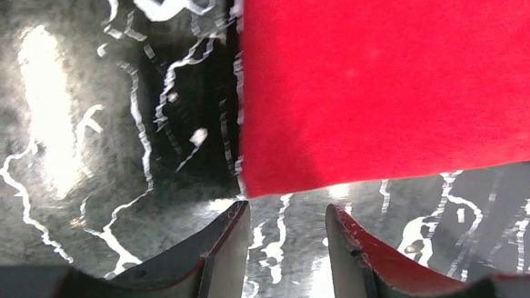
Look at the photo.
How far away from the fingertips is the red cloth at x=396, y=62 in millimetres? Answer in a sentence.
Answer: The separation between the fingertips and the red cloth measures 76 mm.
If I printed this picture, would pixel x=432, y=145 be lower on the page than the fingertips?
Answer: No.
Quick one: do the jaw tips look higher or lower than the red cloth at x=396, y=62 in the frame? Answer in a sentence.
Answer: The jaw tips are lower in the frame.
